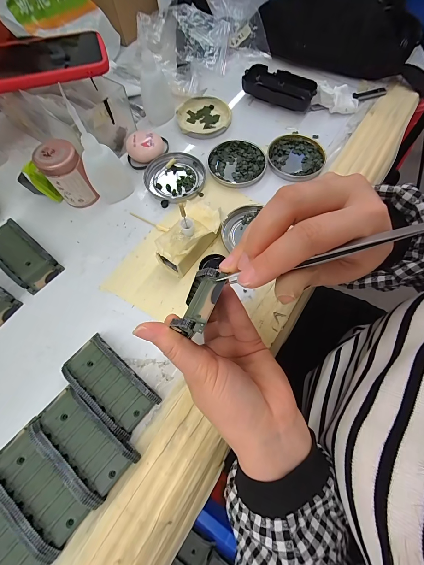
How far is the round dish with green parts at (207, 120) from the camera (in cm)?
39.0
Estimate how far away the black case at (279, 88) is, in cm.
40.3
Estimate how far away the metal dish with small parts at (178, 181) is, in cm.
34.7
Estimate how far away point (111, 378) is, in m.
0.237
